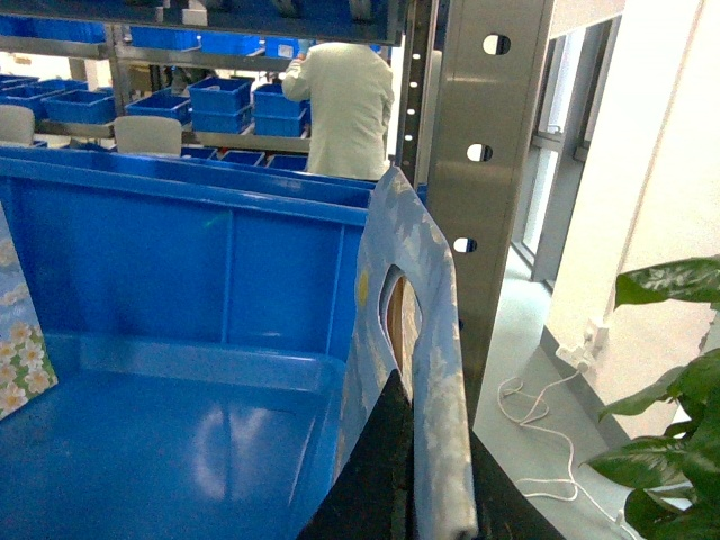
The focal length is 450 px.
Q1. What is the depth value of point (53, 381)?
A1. I'd say 15 inches.

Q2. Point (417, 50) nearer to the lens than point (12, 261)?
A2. No.

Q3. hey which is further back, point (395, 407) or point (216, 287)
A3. Point (216, 287) is deeper.

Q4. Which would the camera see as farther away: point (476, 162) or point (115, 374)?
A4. That's point (115, 374).

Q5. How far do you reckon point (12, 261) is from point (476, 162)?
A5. Estimated: 14 inches.

